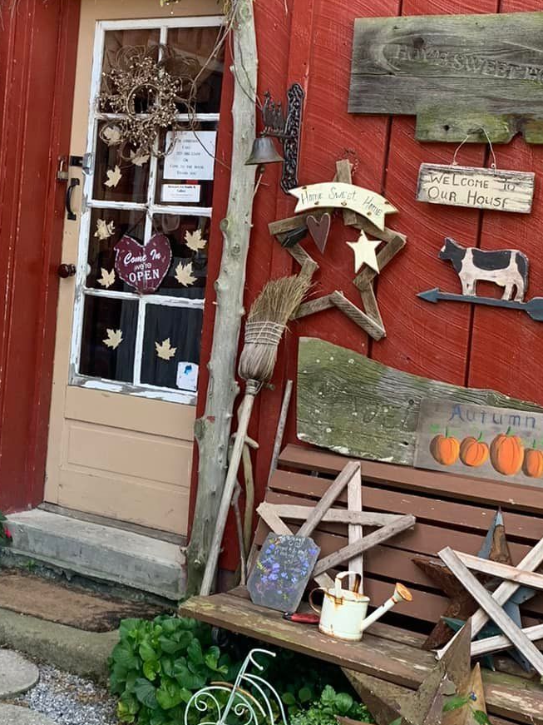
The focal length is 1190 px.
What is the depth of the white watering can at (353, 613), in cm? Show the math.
Edge pixels: (322, 599), (411, 599)
Physical span ≈ 27.3 cm
Span in the image = 411 − 322 = 89 px
Distance = focal length × physical span ÷ span in the image = 1190 × 27.3 ÷ 89 = 365.0 cm
